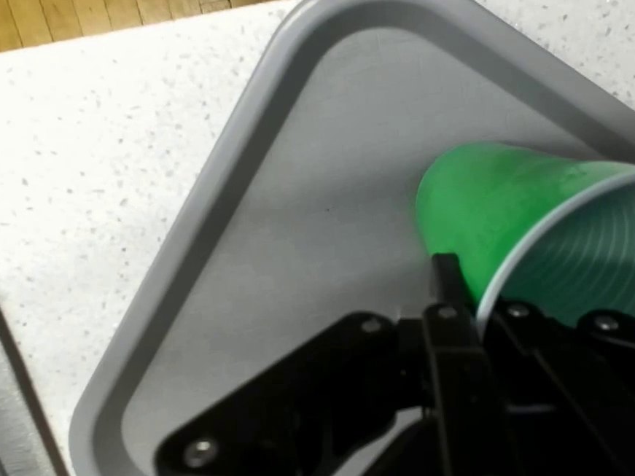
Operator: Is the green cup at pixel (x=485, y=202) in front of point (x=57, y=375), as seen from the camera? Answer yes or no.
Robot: Yes
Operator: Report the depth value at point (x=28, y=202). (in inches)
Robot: 10.1 in
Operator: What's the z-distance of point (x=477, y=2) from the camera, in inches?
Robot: 8.3 in
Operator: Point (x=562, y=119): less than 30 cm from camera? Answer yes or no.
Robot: Yes
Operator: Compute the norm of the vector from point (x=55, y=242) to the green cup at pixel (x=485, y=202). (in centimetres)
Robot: 20.3 cm
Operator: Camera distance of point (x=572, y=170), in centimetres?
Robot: 14.1 cm
